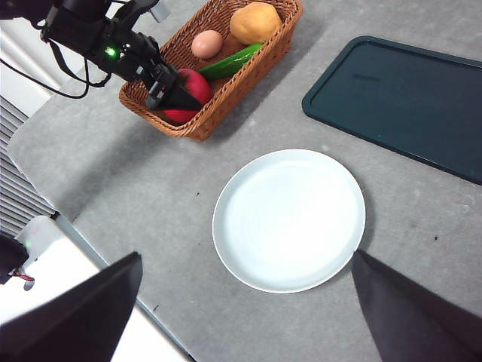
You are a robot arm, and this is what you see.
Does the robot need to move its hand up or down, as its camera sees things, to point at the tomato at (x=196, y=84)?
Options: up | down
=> up
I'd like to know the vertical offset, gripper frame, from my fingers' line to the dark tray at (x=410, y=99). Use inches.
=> 0.4in up
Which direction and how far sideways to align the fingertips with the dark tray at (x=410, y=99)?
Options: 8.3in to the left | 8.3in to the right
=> 8.3in to the right
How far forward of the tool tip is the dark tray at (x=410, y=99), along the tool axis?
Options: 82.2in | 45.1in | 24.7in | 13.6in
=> 13.6in
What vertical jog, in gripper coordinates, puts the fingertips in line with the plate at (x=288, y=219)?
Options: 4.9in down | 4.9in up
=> 4.9in down
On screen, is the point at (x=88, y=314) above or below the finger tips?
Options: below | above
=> below
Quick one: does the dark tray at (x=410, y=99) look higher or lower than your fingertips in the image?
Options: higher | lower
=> higher
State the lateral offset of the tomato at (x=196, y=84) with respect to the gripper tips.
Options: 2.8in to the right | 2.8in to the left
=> 2.8in to the left
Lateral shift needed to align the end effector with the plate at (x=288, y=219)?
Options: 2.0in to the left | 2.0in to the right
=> 2.0in to the right
